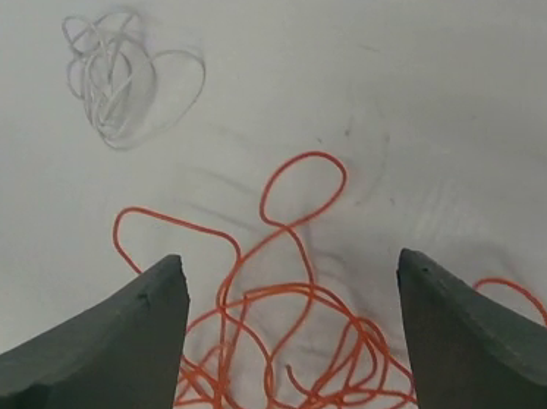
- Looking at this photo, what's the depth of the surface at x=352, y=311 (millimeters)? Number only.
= 233
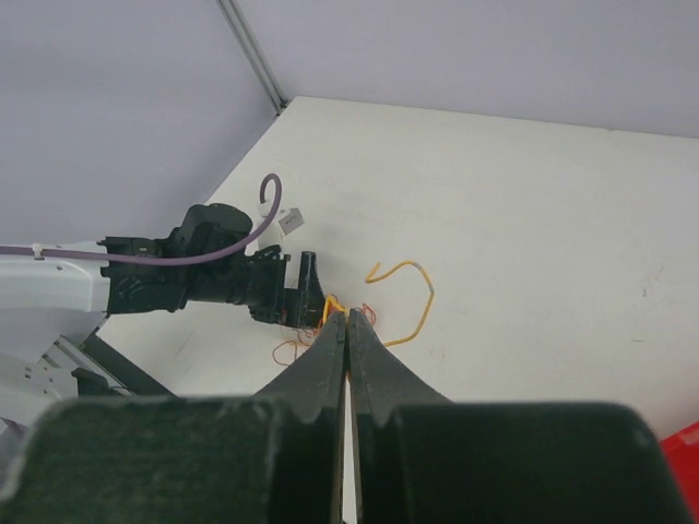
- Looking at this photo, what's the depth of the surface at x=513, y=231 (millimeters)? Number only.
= 642
